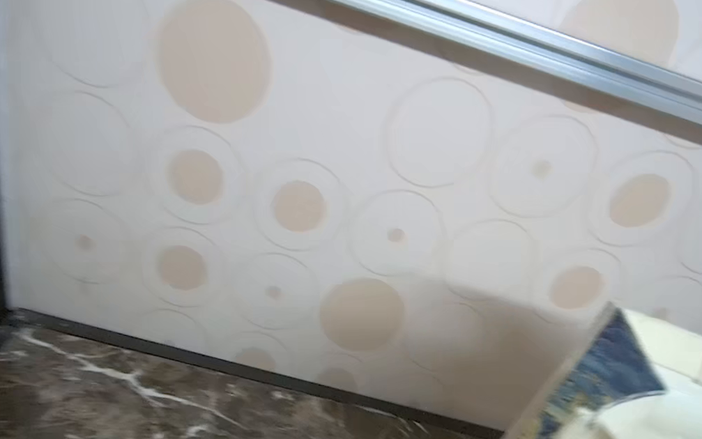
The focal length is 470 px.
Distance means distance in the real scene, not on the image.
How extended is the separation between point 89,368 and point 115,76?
29.1 cm

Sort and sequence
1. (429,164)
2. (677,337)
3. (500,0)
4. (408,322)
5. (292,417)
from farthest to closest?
(408,322) > (292,417) > (429,164) > (500,0) > (677,337)

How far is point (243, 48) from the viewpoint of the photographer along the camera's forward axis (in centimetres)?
42.7

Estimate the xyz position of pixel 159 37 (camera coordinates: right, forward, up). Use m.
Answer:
(-0.172, 0.418, 0.151)

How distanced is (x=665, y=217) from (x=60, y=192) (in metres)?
0.64

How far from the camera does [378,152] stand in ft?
1.57

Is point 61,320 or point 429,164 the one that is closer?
point 429,164

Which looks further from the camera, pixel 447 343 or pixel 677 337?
pixel 447 343

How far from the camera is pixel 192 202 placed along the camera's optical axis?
0.49 meters

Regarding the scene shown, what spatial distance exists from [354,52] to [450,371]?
15.63 inches

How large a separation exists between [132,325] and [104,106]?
0.848 feet

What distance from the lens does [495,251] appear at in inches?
21.16

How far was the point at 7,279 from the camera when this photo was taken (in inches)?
20.72

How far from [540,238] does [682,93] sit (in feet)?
0.57

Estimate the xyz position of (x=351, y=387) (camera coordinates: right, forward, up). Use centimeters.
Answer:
(-0.2, 62.3, -21.4)

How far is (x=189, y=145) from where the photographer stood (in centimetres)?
46.6

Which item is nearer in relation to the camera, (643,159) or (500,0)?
(500,0)

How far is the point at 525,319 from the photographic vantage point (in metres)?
0.58

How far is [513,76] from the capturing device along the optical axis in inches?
17.69

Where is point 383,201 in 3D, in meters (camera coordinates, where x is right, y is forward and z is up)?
(0.032, 0.503, 0.017)

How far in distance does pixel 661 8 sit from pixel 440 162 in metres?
0.21

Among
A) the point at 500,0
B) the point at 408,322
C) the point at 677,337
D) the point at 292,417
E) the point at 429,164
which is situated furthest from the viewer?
the point at 408,322

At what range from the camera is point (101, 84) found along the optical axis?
435 millimetres
